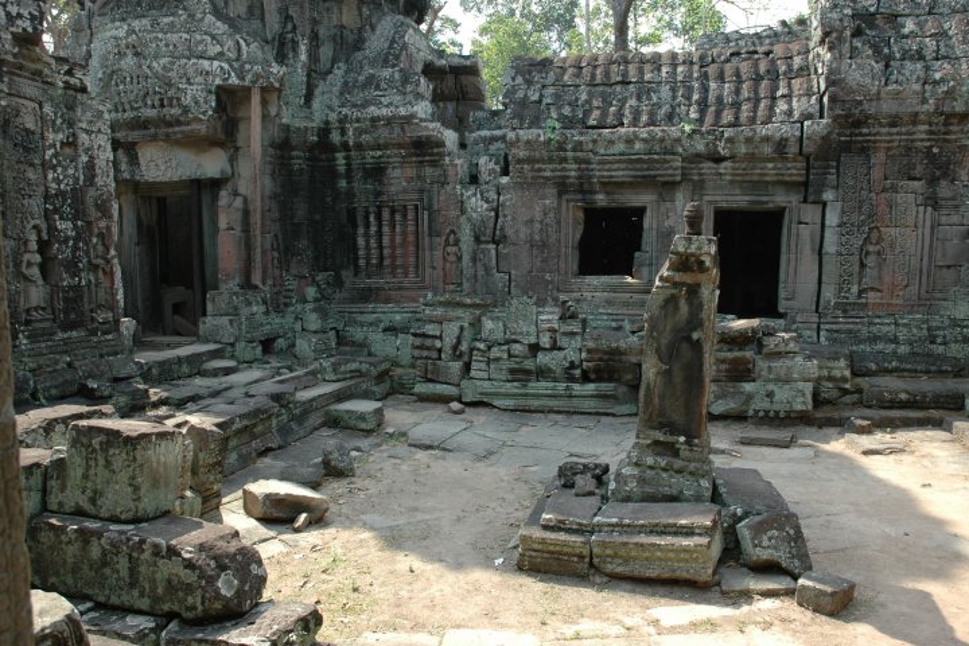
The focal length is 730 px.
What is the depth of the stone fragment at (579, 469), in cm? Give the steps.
Edges: (556, 474), (609, 469)
Actual size ≈ 35.6 cm
Size in the image = √((609 − 556)² + (474 − 469)²) = 53 px
Distance = focal length × actual size ÷ size in the image = 730 × 35.6 ÷ 53 = 490.3 cm
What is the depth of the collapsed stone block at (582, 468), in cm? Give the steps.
Edges: (557, 474), (609, 471)
Actual size ≈ 35.2 cm
Size in the image = √((609 − 557)² + (474 − 471)²) = 52 px
Distance = focal length × actual size ÷ size in the image = 730 × 35.2 ÷ 52 = 494.2 cm
